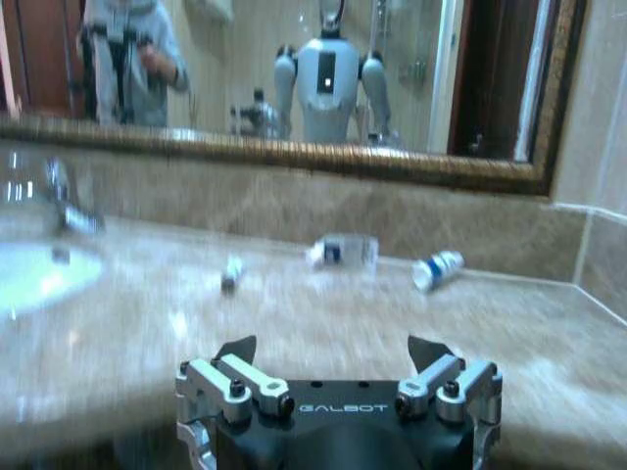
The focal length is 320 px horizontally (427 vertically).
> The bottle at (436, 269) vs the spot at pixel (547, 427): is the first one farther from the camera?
yes
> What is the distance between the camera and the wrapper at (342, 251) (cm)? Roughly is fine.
approx. 65 cm
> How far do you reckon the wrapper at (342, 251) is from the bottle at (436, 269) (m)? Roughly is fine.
approx. 0.18 m
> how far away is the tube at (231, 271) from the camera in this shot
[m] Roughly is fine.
approx. 0.57 m
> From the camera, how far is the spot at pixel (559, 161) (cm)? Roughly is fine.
approx. 62 cm
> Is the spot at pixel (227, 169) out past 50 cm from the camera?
yes
